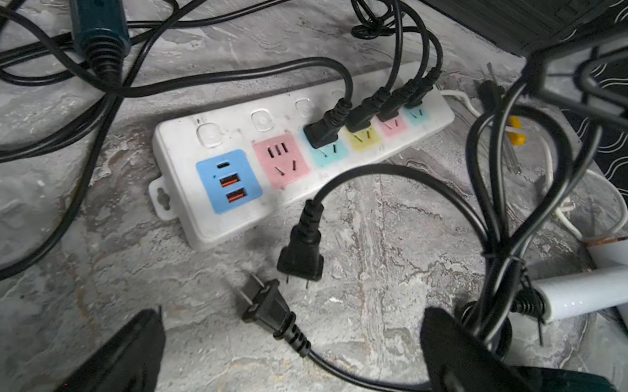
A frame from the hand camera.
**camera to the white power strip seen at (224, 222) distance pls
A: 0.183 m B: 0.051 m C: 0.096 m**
A

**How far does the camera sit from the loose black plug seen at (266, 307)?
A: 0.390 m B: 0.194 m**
B

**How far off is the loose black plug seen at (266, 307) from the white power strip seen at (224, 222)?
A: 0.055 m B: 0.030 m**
A

